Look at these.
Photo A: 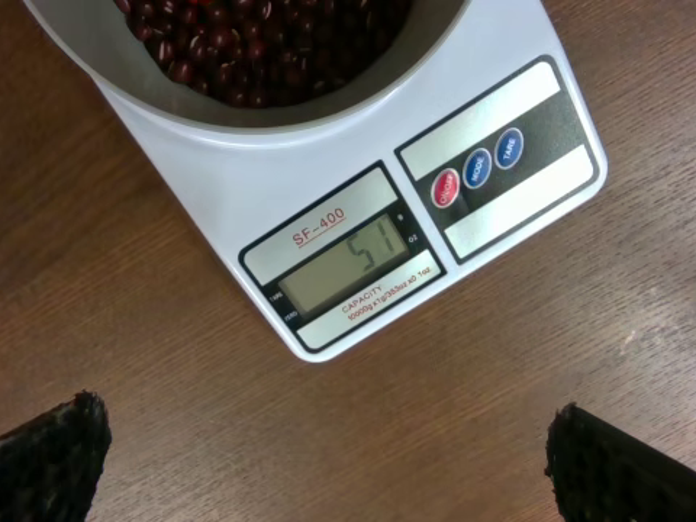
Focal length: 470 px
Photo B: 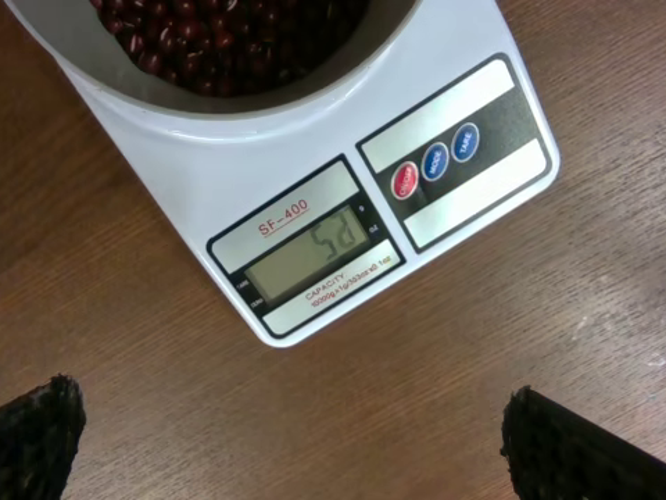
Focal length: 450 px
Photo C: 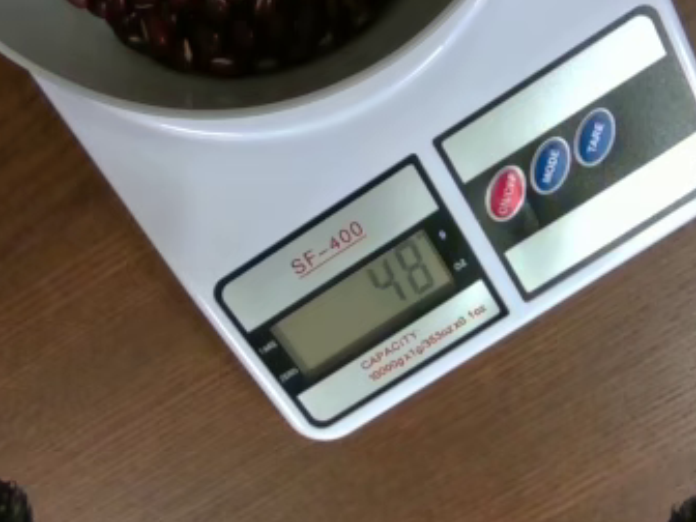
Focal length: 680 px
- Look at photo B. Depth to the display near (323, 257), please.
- Roughly 194mm
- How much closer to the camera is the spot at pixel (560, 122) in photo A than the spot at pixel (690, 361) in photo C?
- 33mm
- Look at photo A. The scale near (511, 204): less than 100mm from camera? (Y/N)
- N
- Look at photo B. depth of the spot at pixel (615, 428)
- Roughly 247mm
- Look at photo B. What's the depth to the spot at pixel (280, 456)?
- Roughly 232mm
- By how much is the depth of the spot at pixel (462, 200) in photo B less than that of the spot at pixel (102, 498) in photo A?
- 33mm
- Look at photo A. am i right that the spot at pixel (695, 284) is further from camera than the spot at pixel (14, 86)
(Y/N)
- Y
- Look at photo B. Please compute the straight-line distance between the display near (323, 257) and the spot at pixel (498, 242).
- Roughly 86mm
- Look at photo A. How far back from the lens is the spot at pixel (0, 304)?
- Roughly 208mm
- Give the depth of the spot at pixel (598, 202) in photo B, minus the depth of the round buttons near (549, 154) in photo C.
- 32mm
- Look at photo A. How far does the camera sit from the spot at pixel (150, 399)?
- Roughly 220mm
